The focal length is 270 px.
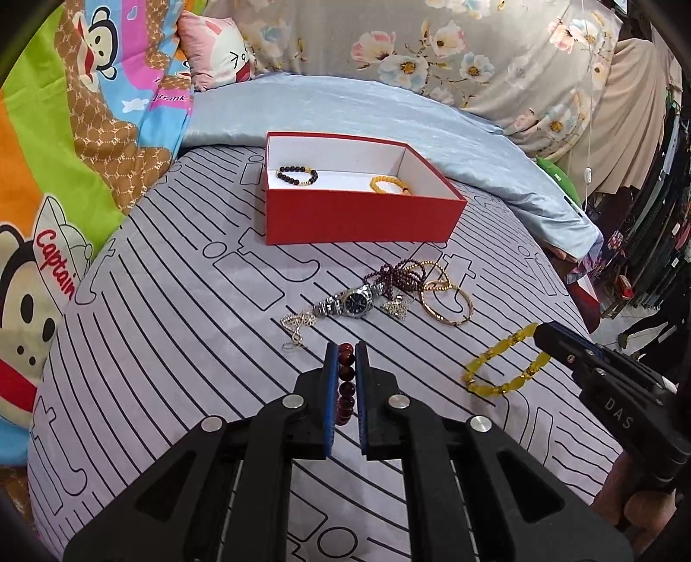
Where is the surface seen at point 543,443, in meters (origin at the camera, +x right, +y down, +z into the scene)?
(0.192, 0.158, 0.167)

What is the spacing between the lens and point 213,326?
0.648 feet

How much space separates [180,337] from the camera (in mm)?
183

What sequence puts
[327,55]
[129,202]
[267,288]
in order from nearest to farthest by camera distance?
[267,288], [129,202], [327,55]

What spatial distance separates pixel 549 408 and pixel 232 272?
35.2cm

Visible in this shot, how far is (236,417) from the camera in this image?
15.6 centimetres

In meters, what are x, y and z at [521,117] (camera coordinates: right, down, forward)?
(0.860, -0.801, 0.904)

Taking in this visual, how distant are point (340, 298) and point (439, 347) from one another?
0.332 feet

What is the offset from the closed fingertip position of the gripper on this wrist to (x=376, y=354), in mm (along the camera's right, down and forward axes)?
(26, 26, 82)

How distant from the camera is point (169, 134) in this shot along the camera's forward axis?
35.3 centimetres

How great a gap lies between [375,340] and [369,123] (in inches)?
20.89

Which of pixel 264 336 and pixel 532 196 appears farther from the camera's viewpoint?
pixel 532 196

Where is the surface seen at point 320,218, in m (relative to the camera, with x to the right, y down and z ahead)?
(-0.025, -0.062, 0.258)

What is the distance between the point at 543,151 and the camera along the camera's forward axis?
37.30 inches

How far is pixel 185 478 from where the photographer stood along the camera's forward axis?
0.042 m

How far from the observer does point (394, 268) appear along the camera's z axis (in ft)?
0.844

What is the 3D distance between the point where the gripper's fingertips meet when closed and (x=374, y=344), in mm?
93

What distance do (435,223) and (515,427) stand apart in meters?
0.242

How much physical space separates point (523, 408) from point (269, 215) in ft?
1.016

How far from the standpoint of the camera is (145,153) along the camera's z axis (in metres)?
0.334

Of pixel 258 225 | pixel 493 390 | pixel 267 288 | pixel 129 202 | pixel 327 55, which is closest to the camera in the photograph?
pixel 493 390

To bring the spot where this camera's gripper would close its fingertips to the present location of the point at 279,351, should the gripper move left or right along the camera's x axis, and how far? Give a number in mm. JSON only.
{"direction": "left", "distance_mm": 51}

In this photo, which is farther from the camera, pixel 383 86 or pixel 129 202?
pixel 383 86

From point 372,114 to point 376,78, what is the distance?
0.565 metres

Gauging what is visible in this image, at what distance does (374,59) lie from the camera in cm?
85.4

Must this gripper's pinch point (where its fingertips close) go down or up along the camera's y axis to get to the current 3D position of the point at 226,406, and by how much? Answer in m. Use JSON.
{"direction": "down", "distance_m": 0.054}

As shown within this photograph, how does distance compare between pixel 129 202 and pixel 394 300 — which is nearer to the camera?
pixel 394 300
